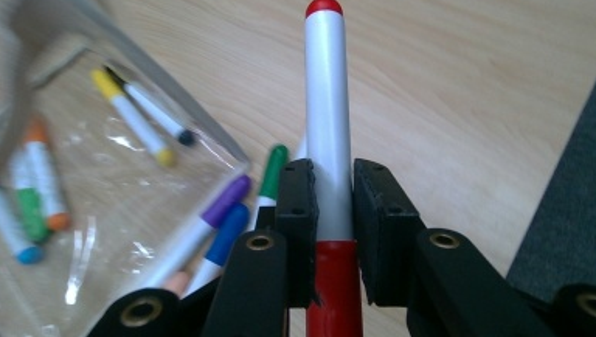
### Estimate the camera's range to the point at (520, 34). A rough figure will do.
31cm.

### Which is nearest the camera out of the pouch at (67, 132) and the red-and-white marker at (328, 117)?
The red-and-white marker.

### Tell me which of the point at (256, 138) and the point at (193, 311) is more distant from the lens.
The point at (256, 138).

